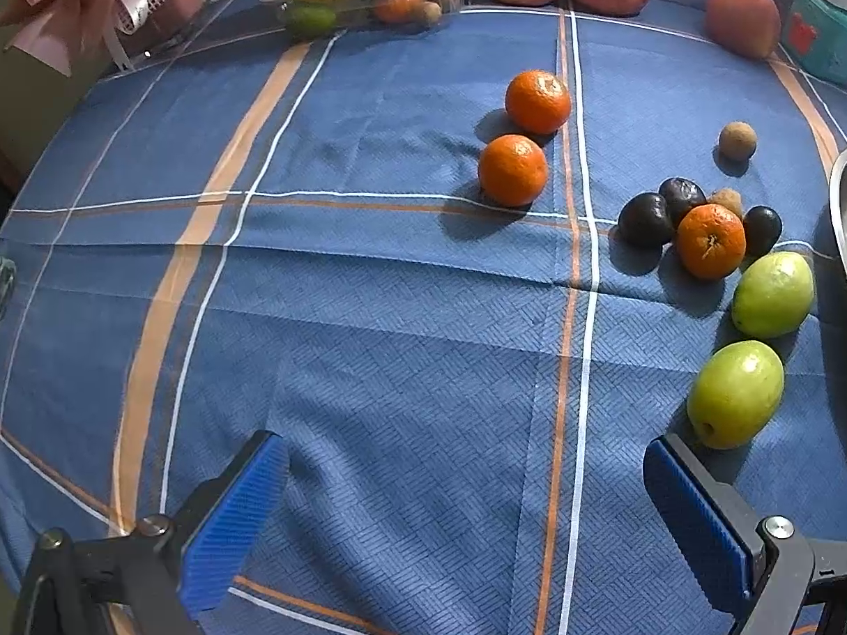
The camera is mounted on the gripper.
in the frame, does the orange at (510,165) sit left or right of the green fruit at (739,389)? Answer: Left
Is the orange at (510,165) narrow enough to fit between fingers with a 23 millimeters opening? Yes or no? Answer: No
In the photo, compared with the orange at (510,165), is the green fruit at (739,389) down or up? Answer: Down
